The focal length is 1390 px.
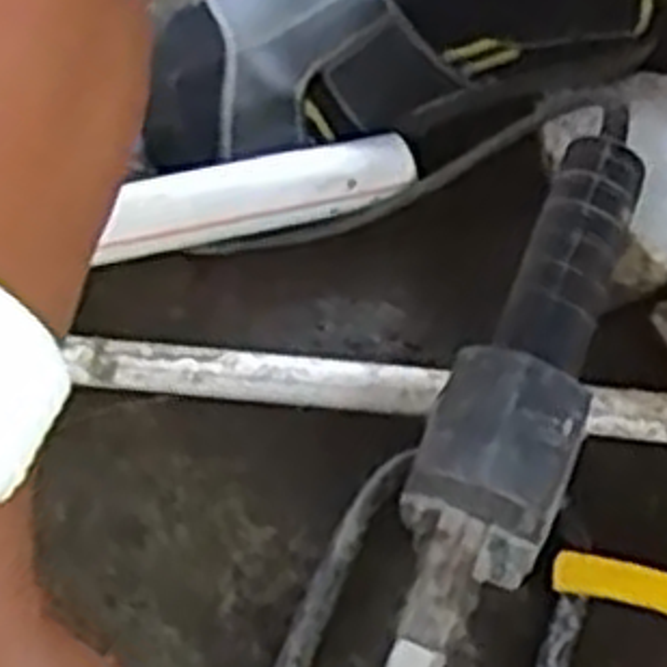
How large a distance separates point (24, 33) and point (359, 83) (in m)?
0.322

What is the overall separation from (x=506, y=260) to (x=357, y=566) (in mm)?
159

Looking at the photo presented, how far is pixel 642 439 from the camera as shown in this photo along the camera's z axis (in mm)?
579

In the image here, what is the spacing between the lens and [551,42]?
638 millimetres

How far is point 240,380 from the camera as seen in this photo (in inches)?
23.42

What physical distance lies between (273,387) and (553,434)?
0.522ft

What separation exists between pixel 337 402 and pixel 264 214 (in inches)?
3.72

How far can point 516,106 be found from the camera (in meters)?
0.669

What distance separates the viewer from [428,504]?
18.25 inches

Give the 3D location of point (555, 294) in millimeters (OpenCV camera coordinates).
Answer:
(80, -14, 494)

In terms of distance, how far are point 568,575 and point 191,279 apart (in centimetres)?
21.7

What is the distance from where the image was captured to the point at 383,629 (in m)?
0.563

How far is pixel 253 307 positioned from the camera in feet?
2.073

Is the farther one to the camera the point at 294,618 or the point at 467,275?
the point at 467,275

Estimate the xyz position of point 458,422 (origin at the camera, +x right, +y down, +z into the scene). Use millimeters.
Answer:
(42, 30, 470)

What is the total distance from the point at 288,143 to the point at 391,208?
0.056 metres

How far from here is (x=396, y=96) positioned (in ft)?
2.096

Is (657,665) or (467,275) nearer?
(657,665)

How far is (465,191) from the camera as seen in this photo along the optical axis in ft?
2.107

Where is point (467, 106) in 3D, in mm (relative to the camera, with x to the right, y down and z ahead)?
(64, -108, 659)
